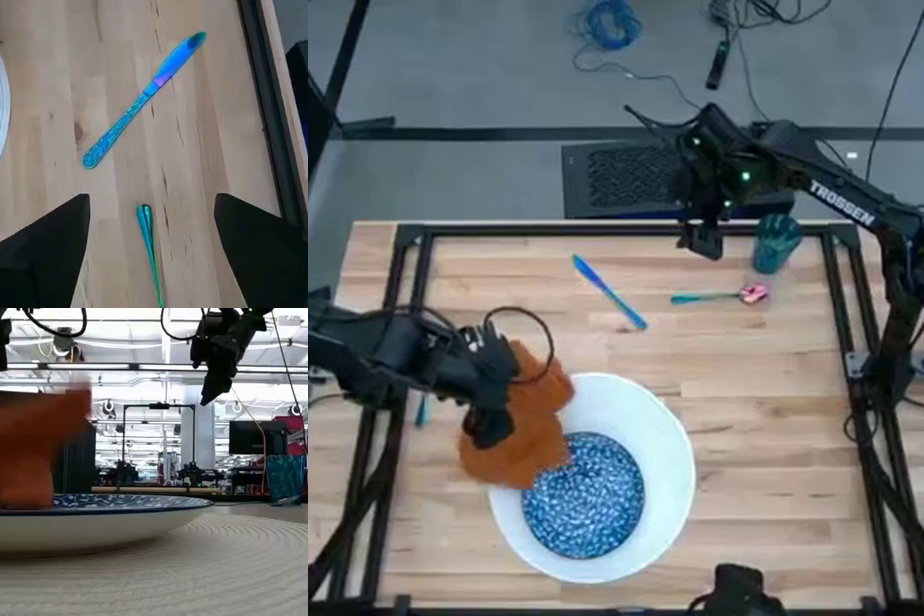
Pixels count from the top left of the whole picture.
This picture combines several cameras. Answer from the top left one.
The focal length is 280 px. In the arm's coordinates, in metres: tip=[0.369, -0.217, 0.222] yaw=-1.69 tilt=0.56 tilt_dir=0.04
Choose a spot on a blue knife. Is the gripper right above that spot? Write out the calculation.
Blue knife: pixel (141, 97)
Going straight down, the gripper lands at: (153, 208)
Offset right in the image: about -0.012 m
Offset up in the image: about 0.135 m
Image right, in the arm's axes = (cos(yaw), sin(yaw)) = (cos(-1.69), sin(-1.69)) = (-0.119, -0.993)
Image up, in the arm's axes = (-sin(yaw), cos(yaw)) = (0.993, -0.119)
Move = offset right * image right + offset up * image up = -0.012 * (-0.119, -0.993) + 0.135 * (0.993, -0.119) = (0.135, -0.004) m
Target = tip + move = (0.369, -0.217) + (0.135, -0.004) = (0.504, -0.221) m
Distance to move = sqrt(0.135^2 + (-0.004)^2) = 0.135 m
Lined up (within 0.02 m)? 0.135 >= 0.02, so no
